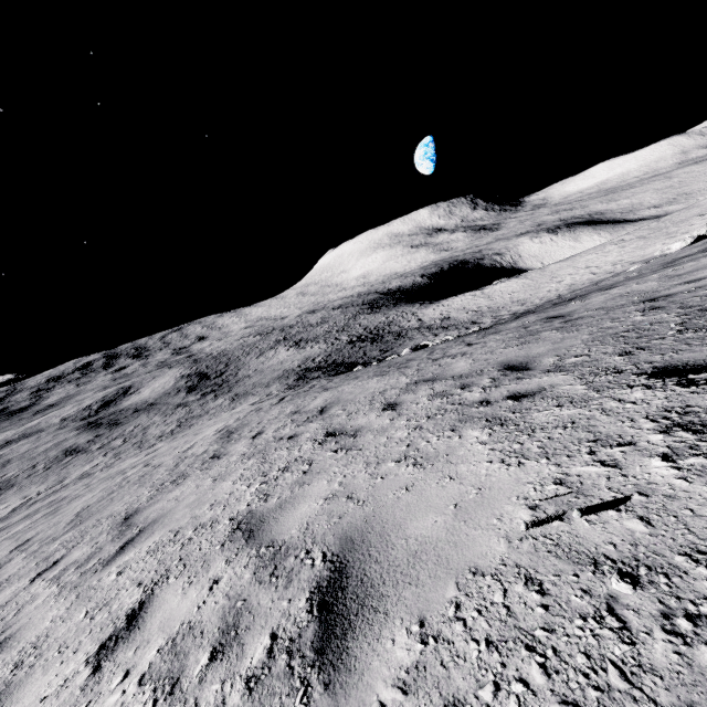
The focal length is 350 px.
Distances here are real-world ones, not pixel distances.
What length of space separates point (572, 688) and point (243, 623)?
182 cm

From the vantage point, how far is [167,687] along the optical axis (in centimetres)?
195

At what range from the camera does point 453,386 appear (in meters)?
5.50

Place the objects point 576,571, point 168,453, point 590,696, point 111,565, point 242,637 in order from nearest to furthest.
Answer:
point 590,696, point 576,571, point 242,637, point 111,565, point 168,453

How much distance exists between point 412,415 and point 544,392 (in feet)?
5.63

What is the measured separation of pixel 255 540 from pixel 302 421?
450 centimetres

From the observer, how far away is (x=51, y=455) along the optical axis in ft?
129

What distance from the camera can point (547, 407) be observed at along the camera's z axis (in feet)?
10.7

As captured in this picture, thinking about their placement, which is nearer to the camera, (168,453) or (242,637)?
(242,637)

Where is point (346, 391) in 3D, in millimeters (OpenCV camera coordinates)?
(-185, 981, 9102)

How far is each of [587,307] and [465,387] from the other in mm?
4752

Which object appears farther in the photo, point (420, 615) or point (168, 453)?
point (168, 453)

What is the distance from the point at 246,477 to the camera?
5.27 metres

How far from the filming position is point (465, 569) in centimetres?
178

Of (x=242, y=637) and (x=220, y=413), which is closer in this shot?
(x=242, y=637)

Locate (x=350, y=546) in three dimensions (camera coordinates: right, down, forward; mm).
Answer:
(-19, 1327, 2434)

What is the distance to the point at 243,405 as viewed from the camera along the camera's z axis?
96.2 feet

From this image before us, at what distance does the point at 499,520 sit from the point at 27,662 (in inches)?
158

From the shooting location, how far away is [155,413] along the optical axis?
147 ft

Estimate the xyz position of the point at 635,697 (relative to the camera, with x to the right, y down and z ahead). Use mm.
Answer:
(825, 1006, 1033)

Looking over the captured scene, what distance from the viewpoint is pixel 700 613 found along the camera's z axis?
1.16 m

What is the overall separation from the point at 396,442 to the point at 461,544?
211 centimetres

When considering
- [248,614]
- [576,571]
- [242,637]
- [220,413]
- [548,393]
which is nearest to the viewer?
[576,571]
